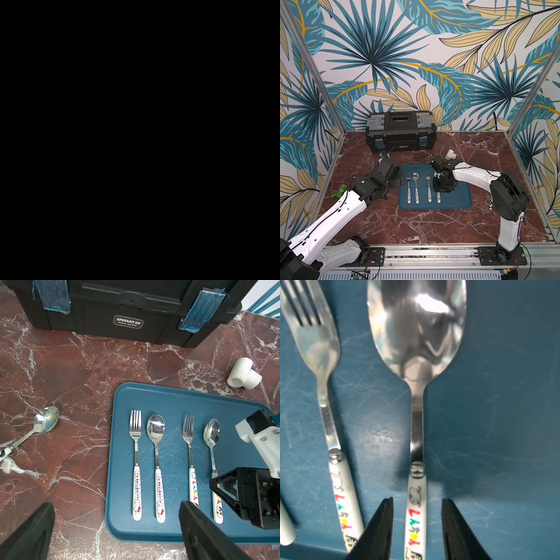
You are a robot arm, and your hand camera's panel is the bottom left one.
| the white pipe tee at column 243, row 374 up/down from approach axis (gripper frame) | up 1.4 cm |
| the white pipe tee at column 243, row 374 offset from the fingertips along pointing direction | 30.0 cm |
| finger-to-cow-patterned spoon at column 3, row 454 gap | 24.8 cm |
